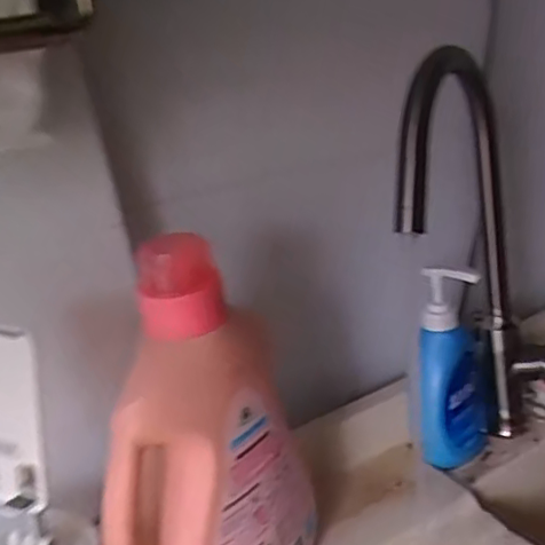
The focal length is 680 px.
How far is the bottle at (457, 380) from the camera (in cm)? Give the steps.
Endpoints: (449, 268), (454, 468)
Actual size ≈ 19.8 cm
Size in pixels = √((454 − 449)² + (468 − 268)²) = 200 px
Depth = focal length × actual size / size in pixels = 680 × 19.8 / 200 = 67.3 cm
